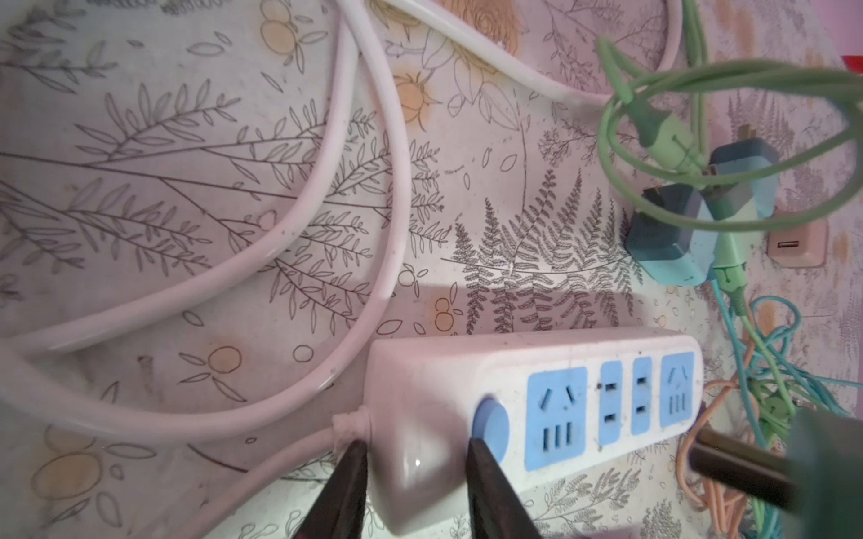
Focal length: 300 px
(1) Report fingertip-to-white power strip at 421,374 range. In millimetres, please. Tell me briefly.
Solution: 30 mm.
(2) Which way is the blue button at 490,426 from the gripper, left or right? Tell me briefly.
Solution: Right, that's it.
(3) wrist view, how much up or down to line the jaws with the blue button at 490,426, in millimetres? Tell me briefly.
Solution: 13 mm up relative to the gripper axis.
